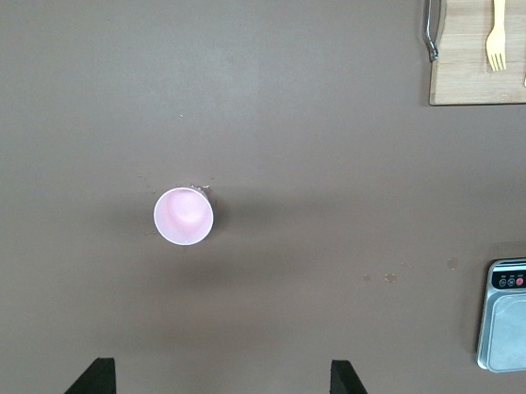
Relative to the end effector, the pink cup falls on the left.
To line up on the pink cup, the camera view shows the gripper should go up.
Depth-wise, along the approach, the pink cup lies in front of the fingers by 15 in.
